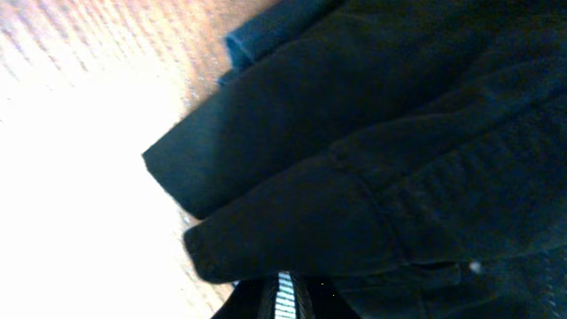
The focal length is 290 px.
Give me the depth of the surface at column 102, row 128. 10.1 centimeters
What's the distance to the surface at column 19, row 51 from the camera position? 9.0 centimeters
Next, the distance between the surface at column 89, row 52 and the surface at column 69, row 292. 8.8 centimeters
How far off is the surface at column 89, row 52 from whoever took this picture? 9.6 centimeters
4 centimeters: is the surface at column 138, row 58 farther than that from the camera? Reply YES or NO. YES
